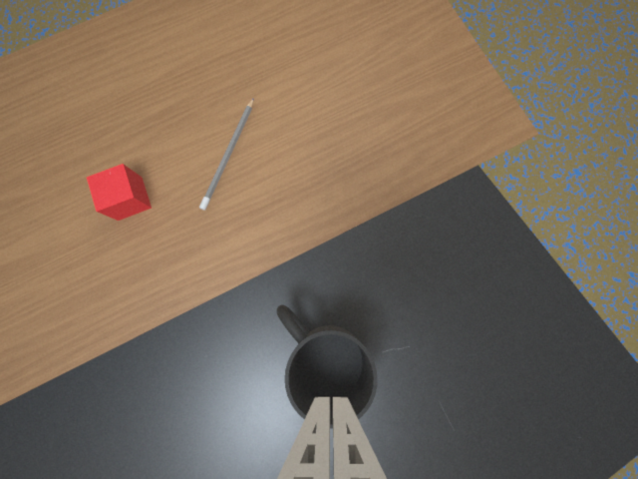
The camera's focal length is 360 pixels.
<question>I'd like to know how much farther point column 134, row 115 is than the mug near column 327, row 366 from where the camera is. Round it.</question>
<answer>0.06 m</answer>
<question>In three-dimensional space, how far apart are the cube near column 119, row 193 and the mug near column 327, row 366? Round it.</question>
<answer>0.28 m</answer>
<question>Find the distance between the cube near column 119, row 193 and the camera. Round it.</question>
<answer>0.37 m</answer>
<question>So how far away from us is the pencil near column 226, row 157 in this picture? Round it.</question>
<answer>0.41 m</answer>
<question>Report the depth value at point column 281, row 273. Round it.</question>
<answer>0.39 m</answer>
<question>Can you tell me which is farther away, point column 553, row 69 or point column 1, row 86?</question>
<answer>point column 553, row 69</answer>
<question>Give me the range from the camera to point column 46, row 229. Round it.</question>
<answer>0.40 m</answer>
